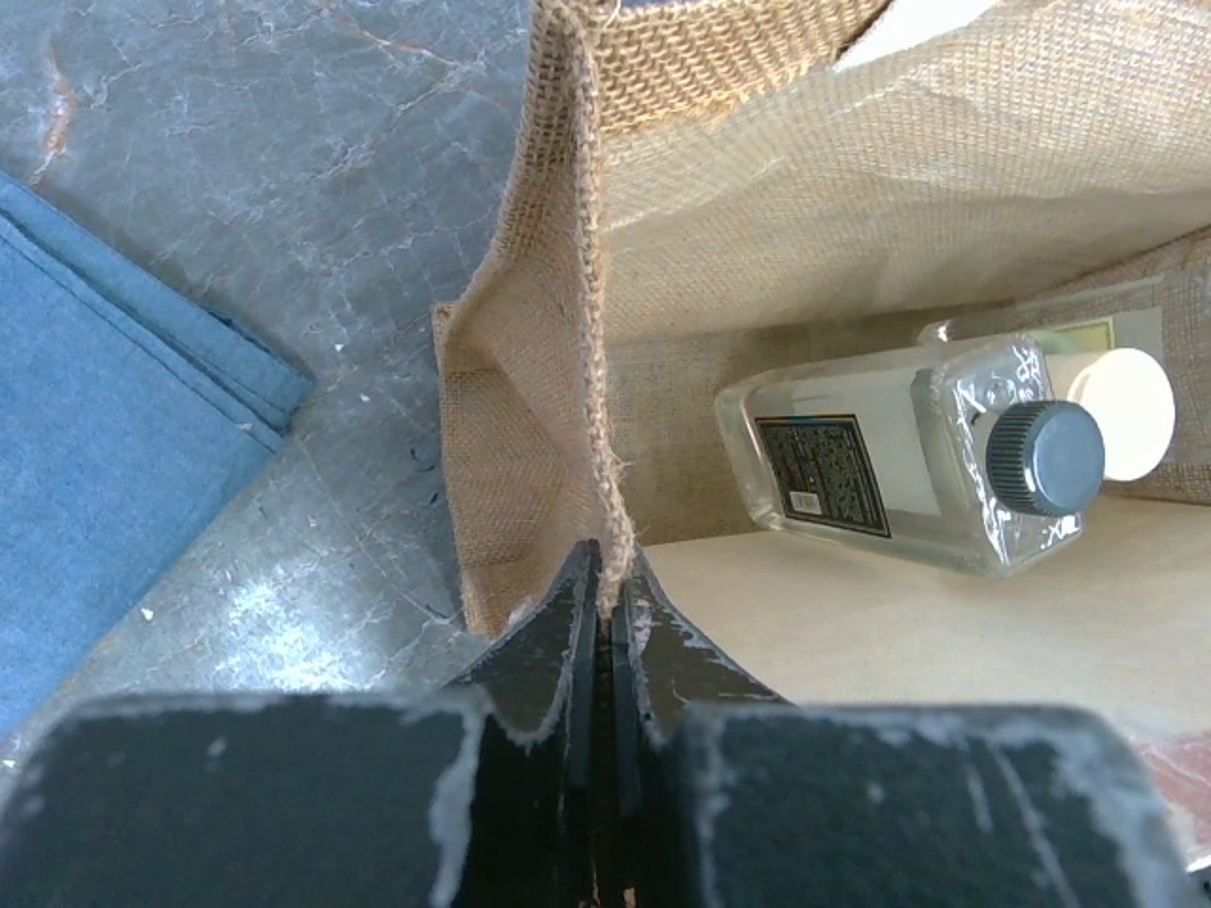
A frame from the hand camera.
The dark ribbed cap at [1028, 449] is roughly 35 millimetres across.
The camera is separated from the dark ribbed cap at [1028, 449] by 213 millimetres.
